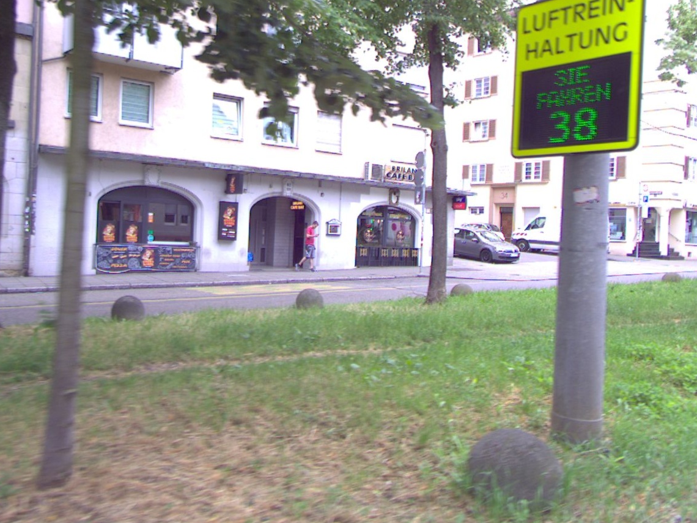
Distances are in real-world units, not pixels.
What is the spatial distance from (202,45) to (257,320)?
4.82 m

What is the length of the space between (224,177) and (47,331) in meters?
13.5

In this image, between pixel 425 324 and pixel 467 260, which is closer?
pixel 425 324

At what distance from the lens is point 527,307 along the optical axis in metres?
9.35

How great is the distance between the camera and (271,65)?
343 centimetres

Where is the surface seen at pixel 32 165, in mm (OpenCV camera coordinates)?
(-8709, -2529, 15664)

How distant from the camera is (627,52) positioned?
3752mm

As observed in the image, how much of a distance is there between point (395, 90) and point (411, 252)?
2165 centimetres

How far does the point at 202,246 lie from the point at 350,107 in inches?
632

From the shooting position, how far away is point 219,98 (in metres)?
19.5

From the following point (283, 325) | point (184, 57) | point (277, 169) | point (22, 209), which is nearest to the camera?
point (184, 57)

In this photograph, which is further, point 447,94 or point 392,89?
point 447,94

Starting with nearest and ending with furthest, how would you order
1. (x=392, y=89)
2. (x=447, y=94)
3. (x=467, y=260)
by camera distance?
1. (x=392, y=89)
2. (x=447, y=94)
3. (x=467, y=260)

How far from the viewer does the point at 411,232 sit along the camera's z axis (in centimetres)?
2509

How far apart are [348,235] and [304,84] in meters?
19.4

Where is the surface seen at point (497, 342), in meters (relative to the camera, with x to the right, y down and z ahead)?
(1.59, 0.83, 6.75)

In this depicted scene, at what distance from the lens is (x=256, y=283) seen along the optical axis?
15.2 m

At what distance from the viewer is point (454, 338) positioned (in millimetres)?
6789

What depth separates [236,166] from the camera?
1955cm

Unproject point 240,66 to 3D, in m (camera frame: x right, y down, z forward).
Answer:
(-0.51, -0.89, 2.78)

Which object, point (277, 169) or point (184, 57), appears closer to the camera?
point (184, 57)

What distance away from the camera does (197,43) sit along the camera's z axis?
9.68ft

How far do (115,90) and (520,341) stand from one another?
1452cm
